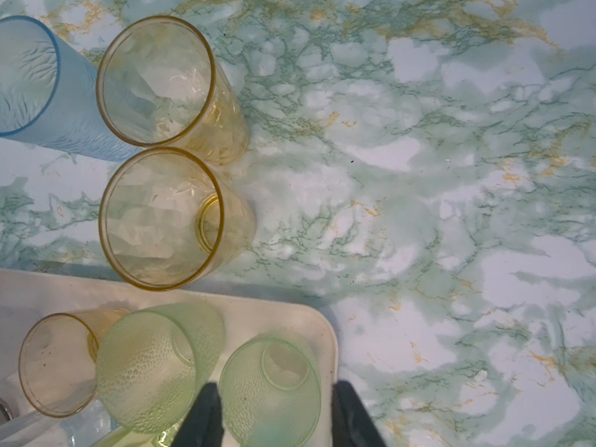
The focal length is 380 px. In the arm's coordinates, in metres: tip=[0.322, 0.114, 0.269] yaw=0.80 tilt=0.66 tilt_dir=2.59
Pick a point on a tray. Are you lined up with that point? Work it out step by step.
Tray: at (49, 293)
Going straight down, the gripper lands at: (315, 295)
Error right in the image ≈ -0.273 m
Error up in the image ≈ -0.002 m
Image right, in the arm's axes = (cos(yaw), sin(yaw)) = (cos(0.80), sin(0.80)) = (0.697, 0.717)
Image up, in the arm's axes = (-sin(yaw), cos(yaw)) = (-0.717, 0.697)
Move = error right × image right + error up × image up = -0.273 × (0.697, 0.717) + (-0.002) × (-0.717, 0.697) = (-0.189, -0.197) m
Target = tip + move = (0.322, 0.114) + (-0.189, -0.197) = (0.133, -0.083) m
Distance to move = √((-0.189)² + (-0.197)²) = 0.273 m
Lined up (within 0.02 m)? 0.273 ≥ 0.02, so no
